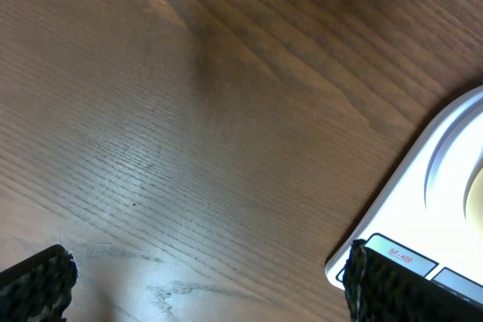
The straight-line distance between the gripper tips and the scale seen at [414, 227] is 21 cm.
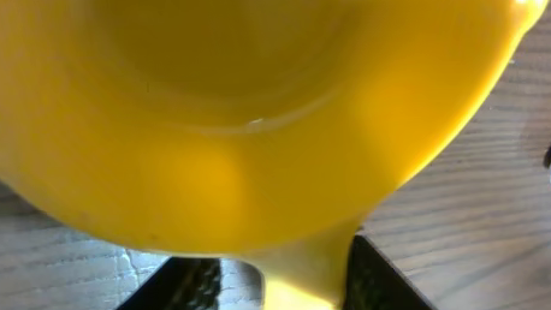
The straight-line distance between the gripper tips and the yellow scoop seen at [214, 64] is 5 cm.
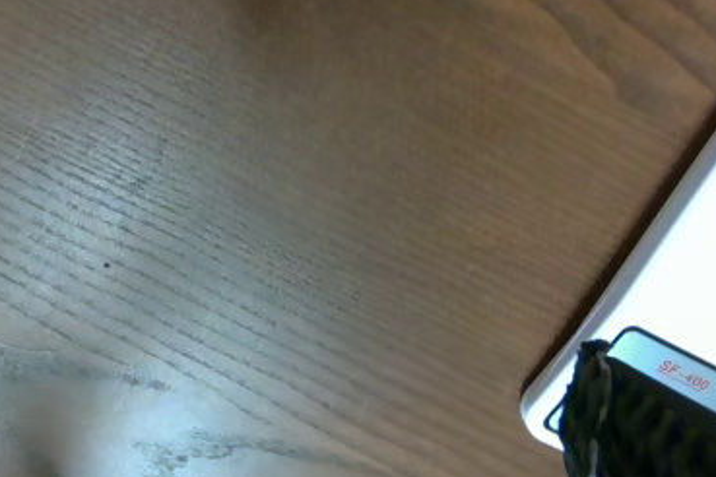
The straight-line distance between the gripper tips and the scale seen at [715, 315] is 21 cm.
